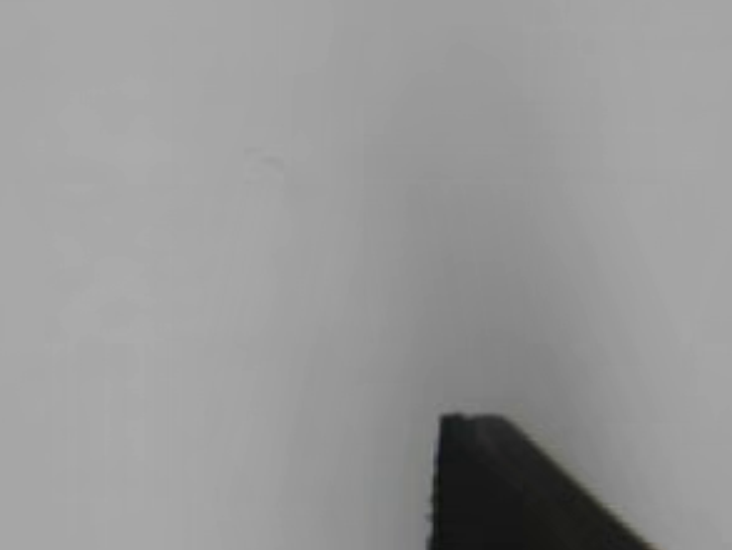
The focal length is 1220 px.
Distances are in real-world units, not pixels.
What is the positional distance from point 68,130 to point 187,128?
4.7cm

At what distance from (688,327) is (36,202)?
23.9 cm

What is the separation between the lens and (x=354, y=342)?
433 millimetres

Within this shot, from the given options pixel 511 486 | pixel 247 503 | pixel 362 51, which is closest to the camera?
pixel 511 486

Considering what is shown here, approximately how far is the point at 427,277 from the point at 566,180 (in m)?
0.062

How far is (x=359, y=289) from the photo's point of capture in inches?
17.32

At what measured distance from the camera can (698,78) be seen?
0.468 metres

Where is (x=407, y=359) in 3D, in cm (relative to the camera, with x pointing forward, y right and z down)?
(43.1, 1.4, 2.9)

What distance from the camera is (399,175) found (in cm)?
45.6

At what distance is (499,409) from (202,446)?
4.01 inches

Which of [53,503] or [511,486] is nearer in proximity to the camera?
[511,486]

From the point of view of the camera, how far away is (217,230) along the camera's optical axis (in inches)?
17.69

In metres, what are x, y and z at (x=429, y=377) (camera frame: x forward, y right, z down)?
(0.428, 0.022, 0.035)

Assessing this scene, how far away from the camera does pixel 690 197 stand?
1.479 ft

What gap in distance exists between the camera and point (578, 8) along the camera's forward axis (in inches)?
18.89

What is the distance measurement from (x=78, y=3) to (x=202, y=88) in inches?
2.65

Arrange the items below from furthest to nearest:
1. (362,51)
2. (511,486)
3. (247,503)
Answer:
(362,51) > (247,503) > (511,486)

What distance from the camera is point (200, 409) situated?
425 mm

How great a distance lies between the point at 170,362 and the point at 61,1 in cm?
16.4

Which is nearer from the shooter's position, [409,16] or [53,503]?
[53,503]

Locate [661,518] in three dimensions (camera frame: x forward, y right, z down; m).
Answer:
(0.410, 0.093, 0.078)

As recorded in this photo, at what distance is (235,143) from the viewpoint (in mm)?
463
